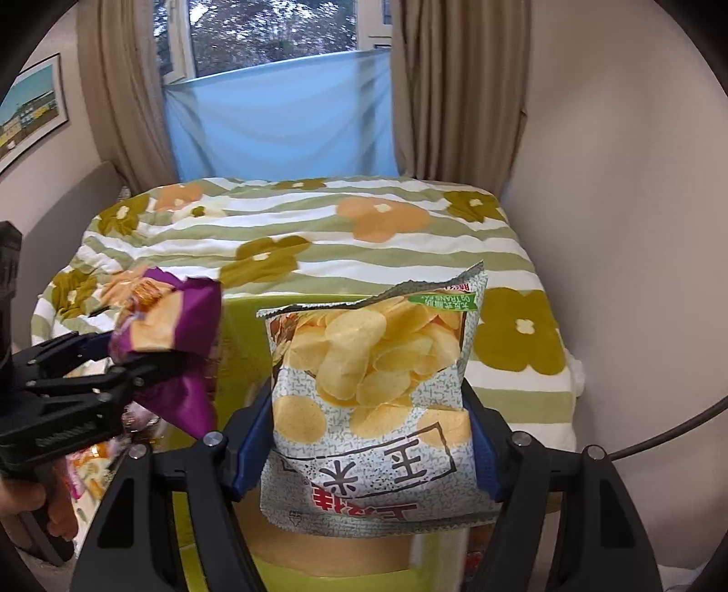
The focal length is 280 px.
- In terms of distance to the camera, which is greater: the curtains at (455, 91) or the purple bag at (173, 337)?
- The curtains is the farther one.
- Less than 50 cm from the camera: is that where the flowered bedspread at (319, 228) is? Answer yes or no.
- no
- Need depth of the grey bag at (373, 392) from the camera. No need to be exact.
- About 10 cm.
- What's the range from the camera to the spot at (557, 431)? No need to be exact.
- Roughly 45 cm.
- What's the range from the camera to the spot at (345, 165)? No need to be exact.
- 131 cm from the camera.
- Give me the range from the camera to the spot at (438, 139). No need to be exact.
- Close to 103 cm.
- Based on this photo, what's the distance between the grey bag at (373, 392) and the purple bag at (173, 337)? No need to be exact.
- Roughly 11 cm.
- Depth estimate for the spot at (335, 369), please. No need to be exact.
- The camera is 10 cm from the spot at (335, 369).
